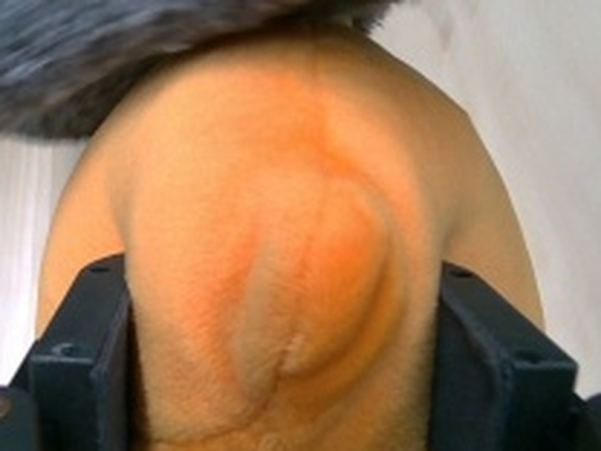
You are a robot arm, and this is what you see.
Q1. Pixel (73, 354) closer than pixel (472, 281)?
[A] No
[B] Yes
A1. B

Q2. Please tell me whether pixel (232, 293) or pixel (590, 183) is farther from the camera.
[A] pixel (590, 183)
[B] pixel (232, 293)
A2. A

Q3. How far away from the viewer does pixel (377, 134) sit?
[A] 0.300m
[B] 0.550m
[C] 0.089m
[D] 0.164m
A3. C

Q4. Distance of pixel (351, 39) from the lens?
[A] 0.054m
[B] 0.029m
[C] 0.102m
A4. C

